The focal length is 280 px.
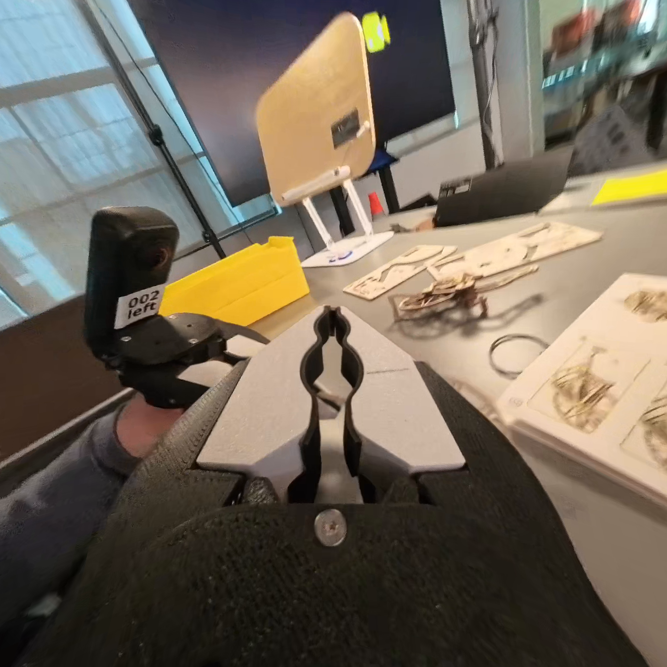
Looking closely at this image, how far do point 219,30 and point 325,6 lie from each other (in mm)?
568

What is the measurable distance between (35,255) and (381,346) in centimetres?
312.7

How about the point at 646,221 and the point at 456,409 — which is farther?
the point at 646,221

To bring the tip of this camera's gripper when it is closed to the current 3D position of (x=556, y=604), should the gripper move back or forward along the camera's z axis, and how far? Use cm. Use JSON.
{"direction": "back", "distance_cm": 11.2}

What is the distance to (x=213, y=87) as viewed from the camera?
49.30 inches

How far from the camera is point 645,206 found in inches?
12.76

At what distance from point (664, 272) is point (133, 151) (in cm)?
315.4

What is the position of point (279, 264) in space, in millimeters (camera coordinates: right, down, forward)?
(-92, -118, 477)

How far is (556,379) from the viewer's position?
166 mm

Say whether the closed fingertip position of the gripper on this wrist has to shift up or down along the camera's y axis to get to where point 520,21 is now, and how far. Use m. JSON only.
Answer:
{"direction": "up", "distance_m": 3.963}

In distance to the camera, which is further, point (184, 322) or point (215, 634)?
point (184, 322)

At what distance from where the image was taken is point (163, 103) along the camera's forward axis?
231.1 centimetres

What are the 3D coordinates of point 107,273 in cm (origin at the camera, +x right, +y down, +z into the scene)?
(-13.4, -3.6, 16.6)

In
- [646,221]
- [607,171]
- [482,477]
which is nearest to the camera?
[482,477]

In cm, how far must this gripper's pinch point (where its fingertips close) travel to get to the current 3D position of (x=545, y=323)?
18.7

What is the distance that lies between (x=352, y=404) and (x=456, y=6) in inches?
219.99

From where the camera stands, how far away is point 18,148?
198.0 centimetres

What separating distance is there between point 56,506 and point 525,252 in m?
0.49

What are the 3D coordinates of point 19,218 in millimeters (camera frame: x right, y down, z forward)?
(-2305, -844, 2058)

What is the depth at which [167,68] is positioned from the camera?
1.16 m

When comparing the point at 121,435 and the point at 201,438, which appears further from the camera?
the point at 121,435

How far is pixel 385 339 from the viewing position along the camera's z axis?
0.11m

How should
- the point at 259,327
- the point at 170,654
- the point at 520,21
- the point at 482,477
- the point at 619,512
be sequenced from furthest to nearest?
the point at 520,21
the point at 259,327
the point at 619,512
the point at 482,477
the point at 170,654

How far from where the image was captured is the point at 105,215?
15.4cm

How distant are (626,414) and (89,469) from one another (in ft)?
1.07

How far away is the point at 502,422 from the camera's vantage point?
0.554 feet

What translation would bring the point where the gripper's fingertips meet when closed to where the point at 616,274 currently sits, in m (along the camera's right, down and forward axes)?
(0.248, -0.038, 0.091)
